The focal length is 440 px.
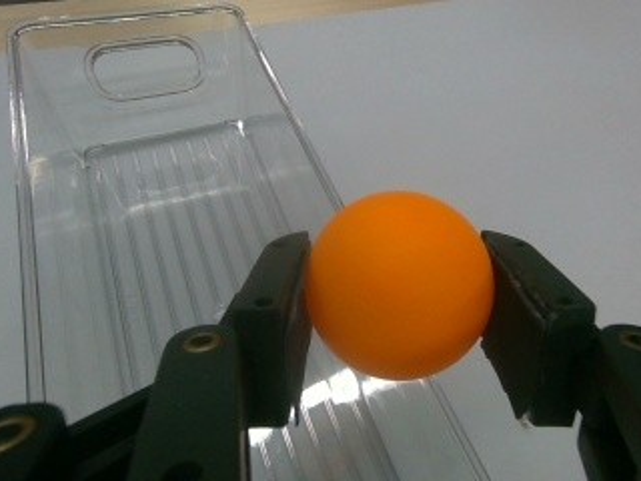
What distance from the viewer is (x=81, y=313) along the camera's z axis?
0.203 m

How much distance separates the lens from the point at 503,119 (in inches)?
11.75

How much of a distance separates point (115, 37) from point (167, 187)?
7.6 centimetres

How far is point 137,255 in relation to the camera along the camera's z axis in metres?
0.220

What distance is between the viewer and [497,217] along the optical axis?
0.250 metres

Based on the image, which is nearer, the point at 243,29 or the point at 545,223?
the point at 243,29

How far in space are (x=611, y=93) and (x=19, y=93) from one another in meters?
0.382

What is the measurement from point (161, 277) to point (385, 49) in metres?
0.239

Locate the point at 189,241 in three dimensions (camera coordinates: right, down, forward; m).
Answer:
(-0.066, 0.001, 0.227)

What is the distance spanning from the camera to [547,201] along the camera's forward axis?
0.259 meters

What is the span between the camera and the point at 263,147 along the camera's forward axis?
26.7 cm

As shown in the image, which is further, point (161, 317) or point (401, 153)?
point (401, 153)

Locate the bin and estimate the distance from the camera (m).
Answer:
[57, 263], 0.216 m

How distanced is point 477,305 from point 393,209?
22 mm

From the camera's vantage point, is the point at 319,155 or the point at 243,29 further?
the point at 319,155

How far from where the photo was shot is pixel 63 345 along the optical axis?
19.5cm

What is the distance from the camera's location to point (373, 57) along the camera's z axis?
325mm

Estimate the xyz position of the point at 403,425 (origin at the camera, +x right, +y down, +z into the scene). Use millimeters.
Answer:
(36, 79, 183)
